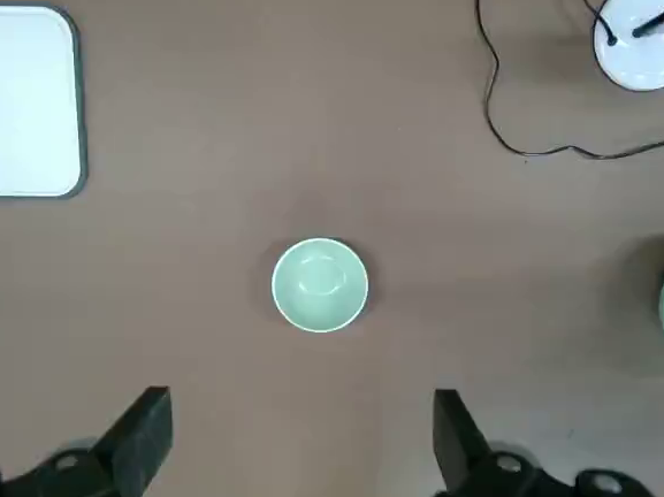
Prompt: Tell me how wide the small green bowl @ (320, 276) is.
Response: The small green bowl @ (320, 276): about 12.4 centimeters.

